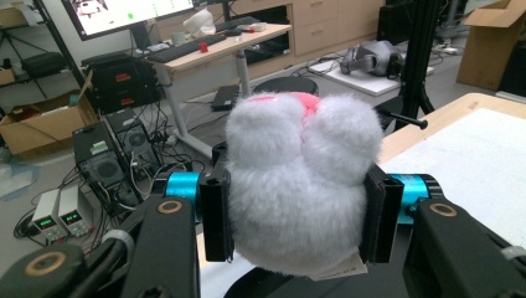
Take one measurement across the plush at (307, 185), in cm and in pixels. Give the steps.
Real size ≈ 4.0 cm
Endpoints: (230, 181), (365, 189)
Apparent size = sqrt((365 - 230)^2 + (189 - 181)^2) = 135 px
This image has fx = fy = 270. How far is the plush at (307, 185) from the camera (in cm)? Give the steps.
Distance = focal length * real size / apparent size = 270 * 4.0 / 135 = 8.0 cm
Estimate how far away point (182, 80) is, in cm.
167.5
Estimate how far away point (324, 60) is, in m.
2.833
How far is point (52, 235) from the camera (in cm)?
124.7
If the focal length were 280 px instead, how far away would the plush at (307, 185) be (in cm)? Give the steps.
Distance = focal length * real size / apparent size = 280 * 4.0 / 135 = 8.3 cm
